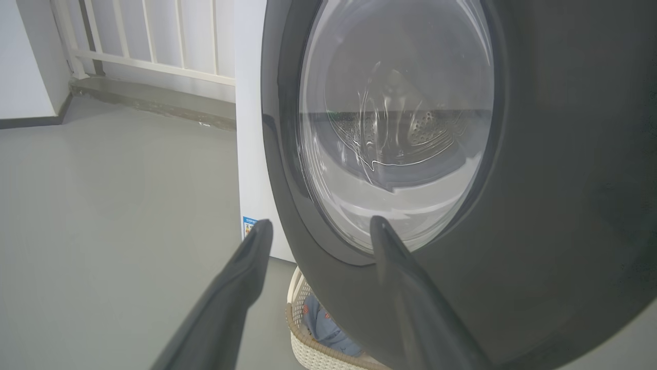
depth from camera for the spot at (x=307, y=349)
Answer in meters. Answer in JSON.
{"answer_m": 0.408}

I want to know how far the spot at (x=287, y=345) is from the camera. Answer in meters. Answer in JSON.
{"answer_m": 0.518}

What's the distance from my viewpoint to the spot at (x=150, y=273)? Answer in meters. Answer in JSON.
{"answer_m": 0.599}

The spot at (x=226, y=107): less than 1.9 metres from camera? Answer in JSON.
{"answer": true}

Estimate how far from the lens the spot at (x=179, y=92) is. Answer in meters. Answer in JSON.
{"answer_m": 1.506}

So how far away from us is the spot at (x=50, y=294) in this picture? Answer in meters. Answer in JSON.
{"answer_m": 0.514}

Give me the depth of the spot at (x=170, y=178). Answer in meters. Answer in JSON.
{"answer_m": 0.920}

